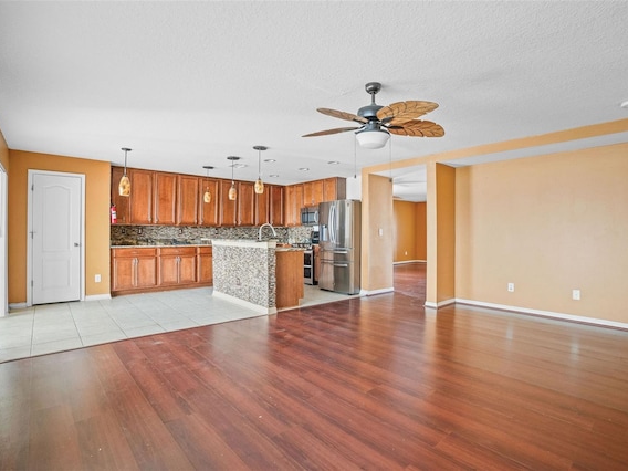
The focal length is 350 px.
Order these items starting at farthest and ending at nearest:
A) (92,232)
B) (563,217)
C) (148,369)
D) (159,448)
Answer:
1. (92,232)
2. (563,217)
3. (148,369)
4. (159,448)

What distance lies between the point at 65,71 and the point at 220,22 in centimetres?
147

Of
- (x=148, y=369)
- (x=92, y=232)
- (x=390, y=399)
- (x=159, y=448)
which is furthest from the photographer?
(x=92, y=232)

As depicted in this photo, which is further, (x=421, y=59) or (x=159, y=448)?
(x=421, y=59)

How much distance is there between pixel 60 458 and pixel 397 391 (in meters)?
2.02

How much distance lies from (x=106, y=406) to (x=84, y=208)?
14.7 feet

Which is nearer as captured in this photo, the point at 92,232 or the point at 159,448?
the point at 159,448

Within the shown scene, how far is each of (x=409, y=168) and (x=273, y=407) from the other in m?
4.59

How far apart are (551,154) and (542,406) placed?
370 centimetres

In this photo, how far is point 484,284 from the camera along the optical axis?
5363mm

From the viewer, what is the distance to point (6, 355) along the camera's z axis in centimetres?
334

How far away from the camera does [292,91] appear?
301cm

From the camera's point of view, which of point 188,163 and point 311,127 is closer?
point 311,127

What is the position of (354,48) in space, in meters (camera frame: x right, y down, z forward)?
(0.27, -1.23, 2.28)

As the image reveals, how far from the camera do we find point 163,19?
204cm

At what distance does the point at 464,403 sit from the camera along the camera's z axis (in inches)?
91.7

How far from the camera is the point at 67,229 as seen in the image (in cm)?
575

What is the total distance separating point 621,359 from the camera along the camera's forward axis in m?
3.06

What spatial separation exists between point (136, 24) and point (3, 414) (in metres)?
2.55

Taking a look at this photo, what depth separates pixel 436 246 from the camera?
5.24 m

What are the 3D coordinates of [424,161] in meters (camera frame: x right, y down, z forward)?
(1.74, -1.16, 5.43)

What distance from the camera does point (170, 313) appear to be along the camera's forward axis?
4.97 meters

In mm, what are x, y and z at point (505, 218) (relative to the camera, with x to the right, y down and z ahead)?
(2902, -259, 5134)
